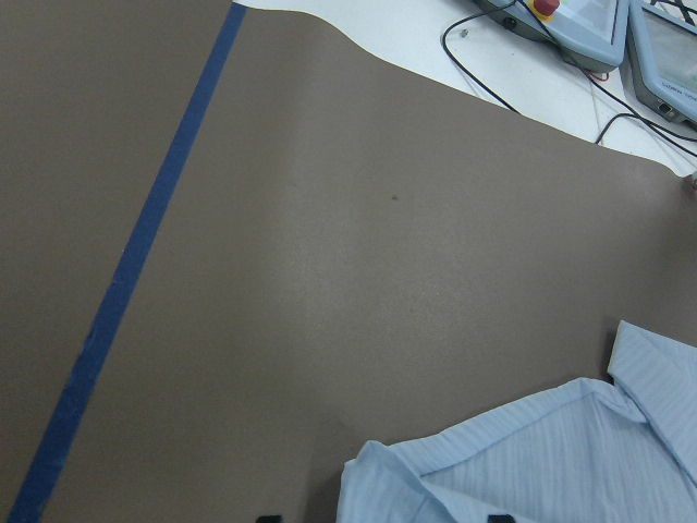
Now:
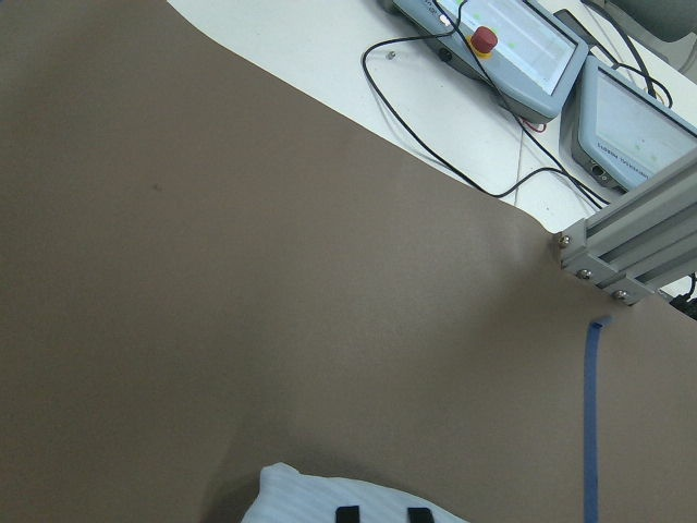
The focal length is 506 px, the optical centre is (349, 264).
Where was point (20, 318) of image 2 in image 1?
[354, 321]
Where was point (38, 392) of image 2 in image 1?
[390, 375]
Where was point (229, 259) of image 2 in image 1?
[466, 247]
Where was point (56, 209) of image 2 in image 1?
[339, 230]
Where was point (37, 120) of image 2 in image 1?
[295, 158]
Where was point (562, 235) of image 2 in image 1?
[693, 178]
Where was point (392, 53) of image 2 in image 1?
[465, 32]
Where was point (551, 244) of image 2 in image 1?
[684, 187]
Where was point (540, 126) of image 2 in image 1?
[604, 75]
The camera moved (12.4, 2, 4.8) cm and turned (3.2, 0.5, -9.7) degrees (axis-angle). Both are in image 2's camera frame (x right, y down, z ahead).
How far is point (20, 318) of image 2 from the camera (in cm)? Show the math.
Match in image 1: (354, 321)
Lens distortion: small
Without the rotation = (354, 321) rotated by (-3.2, -0.5, 9.7) degrees = (337, 349)
Parallax in x = 337 - 20 = 317 px
Pixels from centre = 337 - 349 = -12 px
Depth = (focal length * move right - pixels from centre * move ahead) / parallax = (506 * 12.4 - (-12) * 4.8) / 317 = (6274.4 - (-57.6)) / 317 = 6332 / 317 = 20.0 cm
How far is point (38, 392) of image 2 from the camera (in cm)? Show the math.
Match in image 1: (390, 375)
Lens distortion: small
Without the rotation = (390, 375) rotated by (-3.2, -0.5, 9.7) degrees = (364, 410)
Parallax in x = 364 - 38 = 326 px
Pixels from centre = 364 - 349 = 15 px
Depth = (focal length * move right - pixels from centre * move ahead) / parallax = (506 * 12.4 - 15 * 4.8) / 326 = (6274.4 - 72) / 326 = 6202.4 / 326 = 19.0 cm
